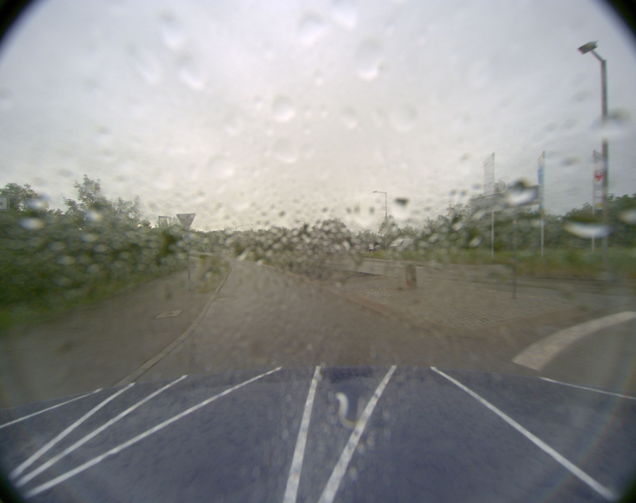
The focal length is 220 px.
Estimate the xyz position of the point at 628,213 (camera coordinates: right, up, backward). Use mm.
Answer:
(40353, 5256, -29159)

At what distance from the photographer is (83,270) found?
989cm

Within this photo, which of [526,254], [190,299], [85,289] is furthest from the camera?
[526,254]

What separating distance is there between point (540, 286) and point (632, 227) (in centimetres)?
3616

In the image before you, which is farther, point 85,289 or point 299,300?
point 85,289

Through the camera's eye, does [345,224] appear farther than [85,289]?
Yes

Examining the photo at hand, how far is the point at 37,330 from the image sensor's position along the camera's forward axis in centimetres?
640

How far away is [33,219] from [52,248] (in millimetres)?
4635

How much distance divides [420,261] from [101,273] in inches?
909

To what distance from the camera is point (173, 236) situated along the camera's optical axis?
37.3m

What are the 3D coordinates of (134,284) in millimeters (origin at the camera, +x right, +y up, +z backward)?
(-10276, -1697, -12419)

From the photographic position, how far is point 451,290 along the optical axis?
7.46 metres

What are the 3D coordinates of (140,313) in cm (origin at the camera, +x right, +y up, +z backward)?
(-547, -182, -683)

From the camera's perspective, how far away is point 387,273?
46.7 ft

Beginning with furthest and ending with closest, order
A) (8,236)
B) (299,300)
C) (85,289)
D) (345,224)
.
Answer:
(345,224) → (8,236) → (85,289) → (299,300)

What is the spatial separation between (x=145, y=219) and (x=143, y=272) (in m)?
6.36

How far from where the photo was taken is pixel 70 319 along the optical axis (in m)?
6.84

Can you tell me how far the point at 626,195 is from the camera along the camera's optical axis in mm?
39246

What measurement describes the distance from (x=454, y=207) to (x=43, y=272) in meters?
68.6

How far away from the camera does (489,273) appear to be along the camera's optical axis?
11.9 meters

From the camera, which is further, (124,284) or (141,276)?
(141,276)

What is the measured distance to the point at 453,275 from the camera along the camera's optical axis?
11.8m

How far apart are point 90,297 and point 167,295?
2.79m
